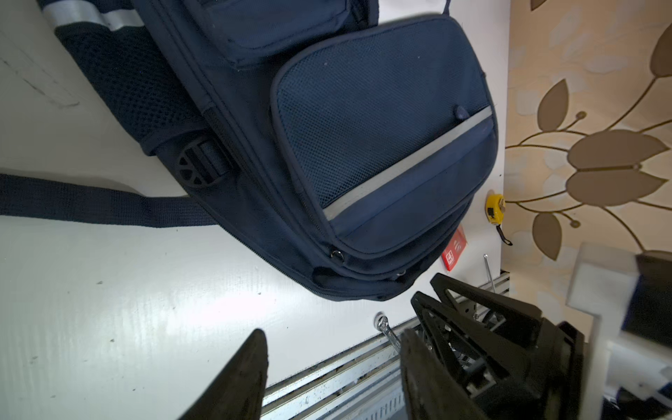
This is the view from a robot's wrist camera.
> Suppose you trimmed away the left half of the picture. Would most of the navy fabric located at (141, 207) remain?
no
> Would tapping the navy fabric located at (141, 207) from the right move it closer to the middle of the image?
no
